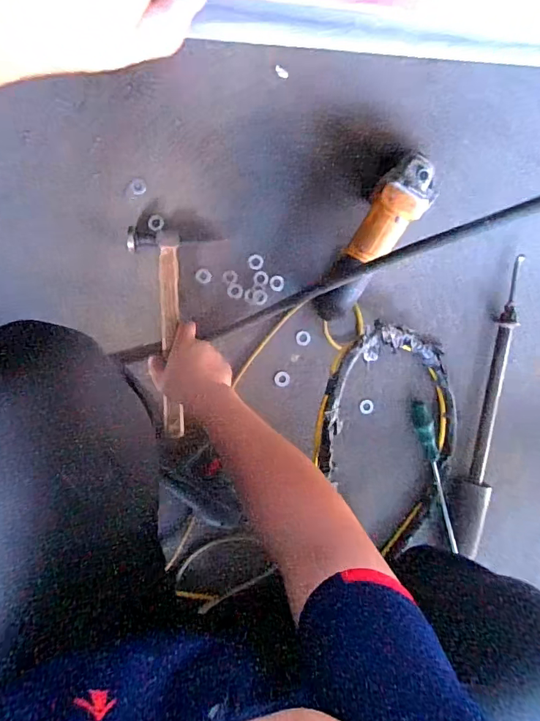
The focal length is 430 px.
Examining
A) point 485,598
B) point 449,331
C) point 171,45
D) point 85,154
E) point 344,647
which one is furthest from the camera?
point 449,331

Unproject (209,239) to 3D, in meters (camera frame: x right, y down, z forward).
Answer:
(-0.093, -0.185, 0.660)

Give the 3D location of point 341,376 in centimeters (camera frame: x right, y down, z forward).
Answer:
(10.0, 2.3, 60.0)

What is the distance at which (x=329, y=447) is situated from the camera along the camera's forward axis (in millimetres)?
582

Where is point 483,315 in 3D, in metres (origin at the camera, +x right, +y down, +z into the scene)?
(0.355, -0.075, 0.719)

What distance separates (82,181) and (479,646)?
0.746 m

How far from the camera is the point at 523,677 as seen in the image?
38.4 cm

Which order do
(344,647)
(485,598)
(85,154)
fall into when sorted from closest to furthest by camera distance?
(485,598) < (344,647) < (85,154)

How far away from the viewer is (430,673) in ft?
1.383

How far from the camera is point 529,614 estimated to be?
392 millimetres

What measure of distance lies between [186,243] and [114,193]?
0.417 feet

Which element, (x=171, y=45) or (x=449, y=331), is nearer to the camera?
(x=171, y=45)

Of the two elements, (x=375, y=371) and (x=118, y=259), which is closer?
(x=118, y=259)

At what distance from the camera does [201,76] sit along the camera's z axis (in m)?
0.646

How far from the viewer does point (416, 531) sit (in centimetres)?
71.7

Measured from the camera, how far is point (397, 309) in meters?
0.703

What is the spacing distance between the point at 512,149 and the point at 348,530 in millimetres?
661

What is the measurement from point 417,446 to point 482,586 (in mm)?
312

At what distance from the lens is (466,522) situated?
71.2cm

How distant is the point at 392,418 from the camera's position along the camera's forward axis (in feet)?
2.370

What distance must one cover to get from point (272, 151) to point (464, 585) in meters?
0.627

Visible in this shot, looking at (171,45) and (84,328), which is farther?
(84,328)

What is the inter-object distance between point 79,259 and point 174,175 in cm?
19.1
